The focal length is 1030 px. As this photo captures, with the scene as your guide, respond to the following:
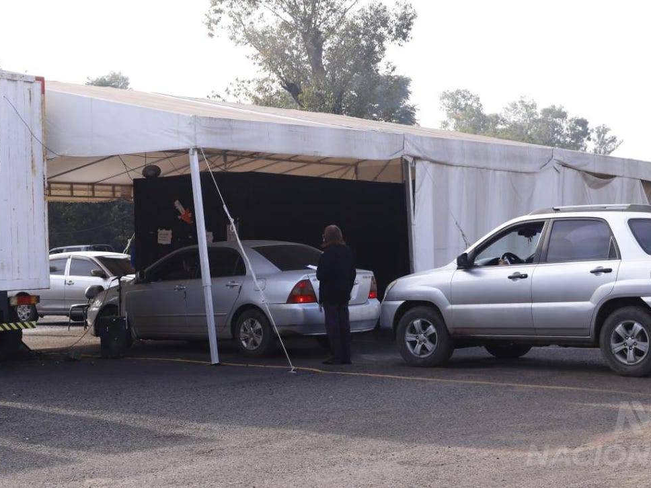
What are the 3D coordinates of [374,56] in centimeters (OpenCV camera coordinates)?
(238, -901, 4934)

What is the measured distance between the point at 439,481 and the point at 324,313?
6429mm

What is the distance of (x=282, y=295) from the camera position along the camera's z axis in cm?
1268

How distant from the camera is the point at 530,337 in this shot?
10639 millimetres

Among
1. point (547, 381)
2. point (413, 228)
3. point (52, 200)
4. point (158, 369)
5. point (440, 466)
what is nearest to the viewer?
point (440, 466)

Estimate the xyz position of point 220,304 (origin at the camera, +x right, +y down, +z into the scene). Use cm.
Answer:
(-136, 79, 1341)

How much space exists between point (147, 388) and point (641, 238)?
5157mm

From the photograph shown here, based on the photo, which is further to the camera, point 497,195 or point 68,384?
point 497,195

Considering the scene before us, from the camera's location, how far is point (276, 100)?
167 feet

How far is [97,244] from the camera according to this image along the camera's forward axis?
168 ft

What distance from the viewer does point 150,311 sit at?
14408mm

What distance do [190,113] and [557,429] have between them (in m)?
6.40

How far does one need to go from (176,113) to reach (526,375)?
4.87 metres

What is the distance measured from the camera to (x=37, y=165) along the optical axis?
12.5m

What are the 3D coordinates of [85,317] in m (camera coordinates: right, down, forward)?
(-3.74, 1.14, 16.02)

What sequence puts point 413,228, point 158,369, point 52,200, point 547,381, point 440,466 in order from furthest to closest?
point 52,200, point 413,228, point 158,369, point 547,381, point 440,466

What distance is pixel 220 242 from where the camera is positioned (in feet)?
45.9

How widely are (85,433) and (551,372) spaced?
17.1ft

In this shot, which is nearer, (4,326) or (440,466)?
(440,466)

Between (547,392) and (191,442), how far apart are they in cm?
356

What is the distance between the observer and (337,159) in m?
17.7

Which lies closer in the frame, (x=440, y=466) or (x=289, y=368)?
(x=440, y=466)

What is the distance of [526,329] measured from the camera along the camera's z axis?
34.9ft
